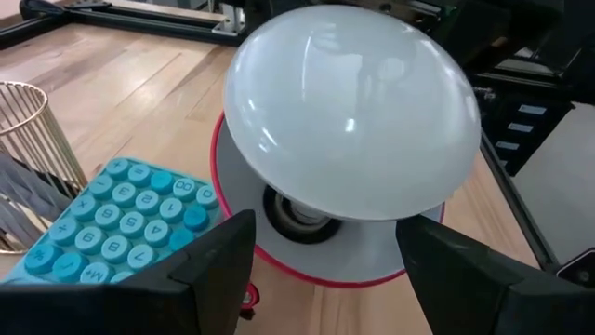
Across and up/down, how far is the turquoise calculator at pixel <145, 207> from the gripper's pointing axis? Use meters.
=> 0.126 m to the left and 0.048 m down
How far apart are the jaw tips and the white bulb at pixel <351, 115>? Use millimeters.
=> about 39 mm
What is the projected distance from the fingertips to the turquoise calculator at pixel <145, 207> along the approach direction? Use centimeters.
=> about 10.4 cm
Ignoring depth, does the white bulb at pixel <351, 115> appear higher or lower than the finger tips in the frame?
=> higher
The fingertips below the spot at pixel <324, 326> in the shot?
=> no
